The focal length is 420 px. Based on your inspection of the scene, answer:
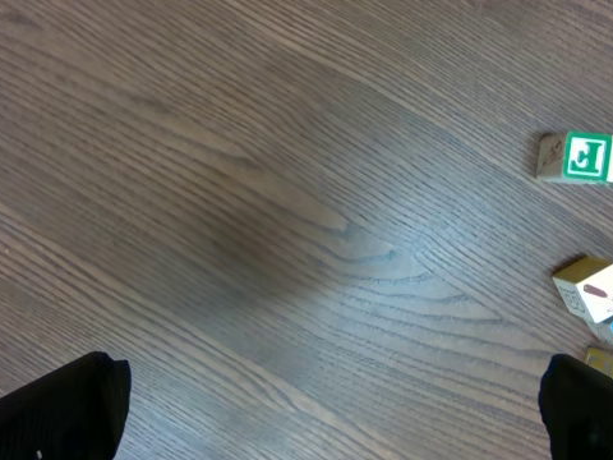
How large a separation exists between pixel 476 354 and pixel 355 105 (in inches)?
7.91

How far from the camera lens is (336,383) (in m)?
0.302

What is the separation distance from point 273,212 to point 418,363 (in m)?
0.152

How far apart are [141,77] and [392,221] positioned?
203 mm

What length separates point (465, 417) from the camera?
30.2 cm

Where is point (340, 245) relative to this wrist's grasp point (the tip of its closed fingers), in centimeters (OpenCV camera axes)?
(2.2, -2.3, 20.1)

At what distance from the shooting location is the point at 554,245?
294 millimetres

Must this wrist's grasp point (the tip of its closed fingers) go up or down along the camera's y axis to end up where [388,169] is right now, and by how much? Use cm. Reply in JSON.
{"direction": "up", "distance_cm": 7.7}

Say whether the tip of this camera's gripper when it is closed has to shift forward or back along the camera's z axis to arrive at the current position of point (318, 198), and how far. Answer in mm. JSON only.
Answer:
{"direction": "forward", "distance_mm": 200}

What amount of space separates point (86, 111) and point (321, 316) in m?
0.219

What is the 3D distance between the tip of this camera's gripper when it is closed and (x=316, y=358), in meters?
0.214

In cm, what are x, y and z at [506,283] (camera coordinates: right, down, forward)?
(14.6, 3.9, 29.6)

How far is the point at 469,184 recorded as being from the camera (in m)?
0.293

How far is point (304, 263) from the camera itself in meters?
0.297

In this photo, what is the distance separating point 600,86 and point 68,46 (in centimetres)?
37.7

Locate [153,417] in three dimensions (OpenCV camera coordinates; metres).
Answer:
(-0.112, 0.137, 0.305)

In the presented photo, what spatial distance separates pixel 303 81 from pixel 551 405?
0.255 metres

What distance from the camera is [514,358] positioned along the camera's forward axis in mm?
299

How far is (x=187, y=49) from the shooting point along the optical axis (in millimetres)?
291

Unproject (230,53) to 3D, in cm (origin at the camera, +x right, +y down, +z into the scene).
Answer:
(-5.3, -12.3, 29.0)

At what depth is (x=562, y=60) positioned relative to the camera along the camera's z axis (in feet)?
0.944

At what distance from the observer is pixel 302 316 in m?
0.299
